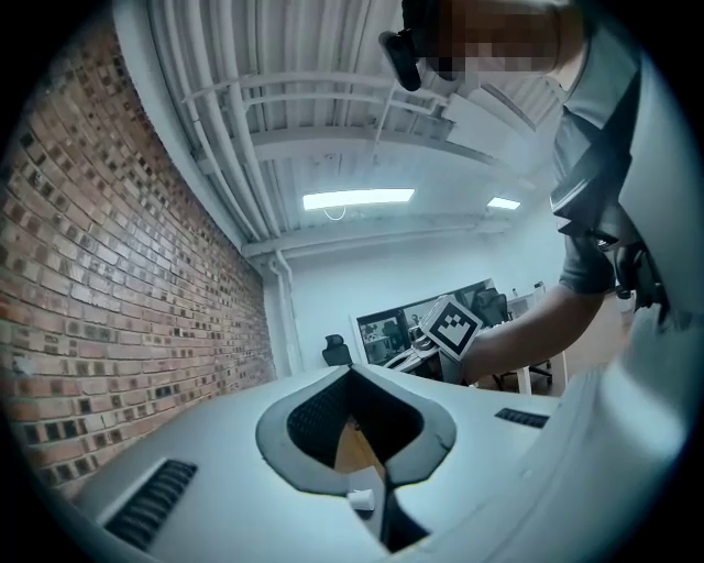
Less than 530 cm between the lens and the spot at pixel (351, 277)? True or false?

true

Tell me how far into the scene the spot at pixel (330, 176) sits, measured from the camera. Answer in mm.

roughly 1832 mm

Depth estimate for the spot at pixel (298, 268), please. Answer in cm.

roughly 265 cm

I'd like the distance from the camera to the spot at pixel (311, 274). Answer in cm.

roughly 266 cm

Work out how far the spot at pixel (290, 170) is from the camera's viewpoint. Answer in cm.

roughly 162 cm

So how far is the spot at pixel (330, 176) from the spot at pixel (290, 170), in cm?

roughly 48 cm

